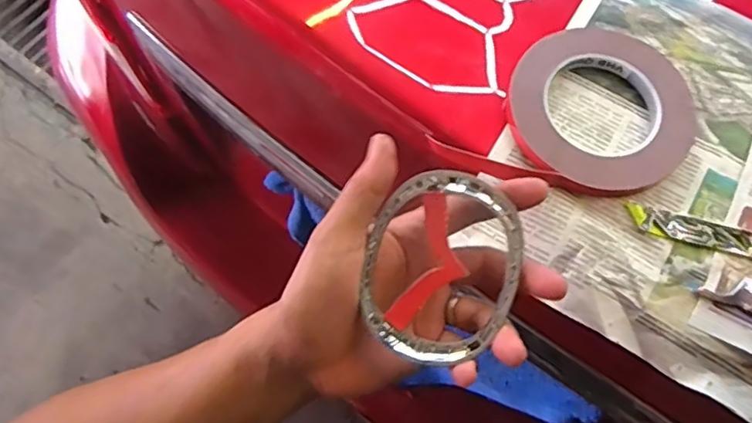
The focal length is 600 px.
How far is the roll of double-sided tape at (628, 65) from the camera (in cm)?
40.7
